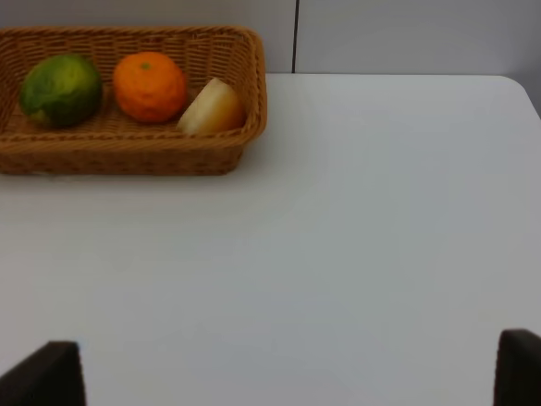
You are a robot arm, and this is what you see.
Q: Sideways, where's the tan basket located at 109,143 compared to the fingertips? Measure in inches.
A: left by 5.5 inches
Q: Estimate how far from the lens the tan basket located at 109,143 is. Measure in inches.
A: approximately 18.7 inches
